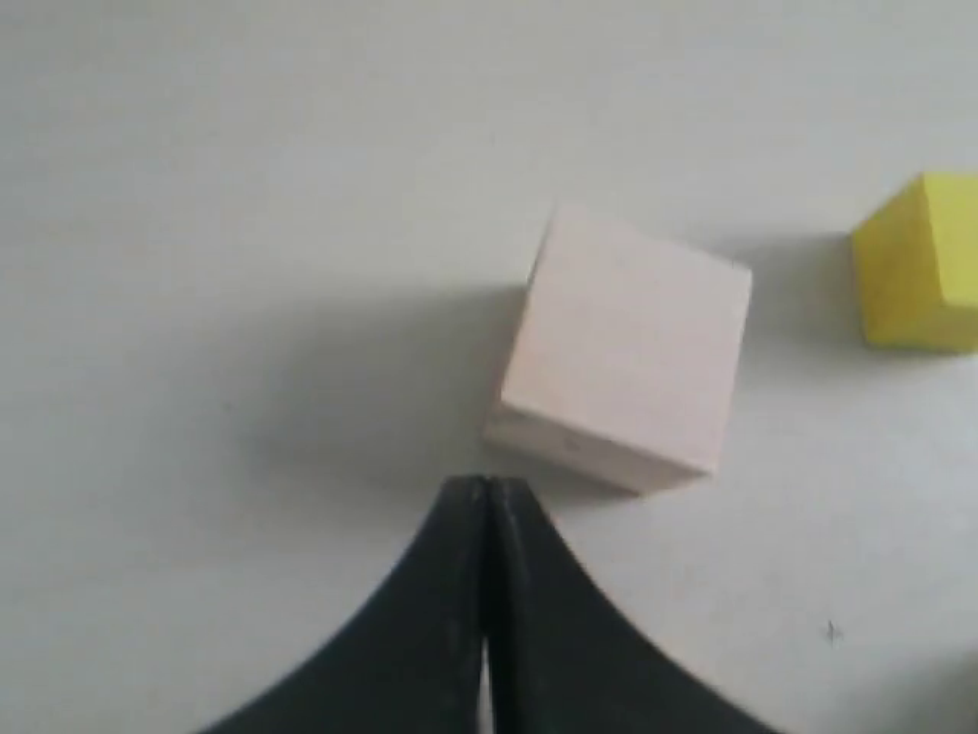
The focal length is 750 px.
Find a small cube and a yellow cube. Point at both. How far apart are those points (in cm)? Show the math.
Small cube: at (616, 390), depth ~ 26.7 cm
Yellow cube: at (914, 251), depth ~ 32.9 cm
Difference across the image ~ 15.0 cm
Depth difference = 32.9 - 26.7 = 6.2 cm
Distance = sqrt(difference across the image**2 + depth difference**2) = sqrt(15.0**2 + 6.2**2) = 16.2 cm
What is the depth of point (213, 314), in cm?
34.3
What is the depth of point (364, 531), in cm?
32.1
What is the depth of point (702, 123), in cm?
39.8
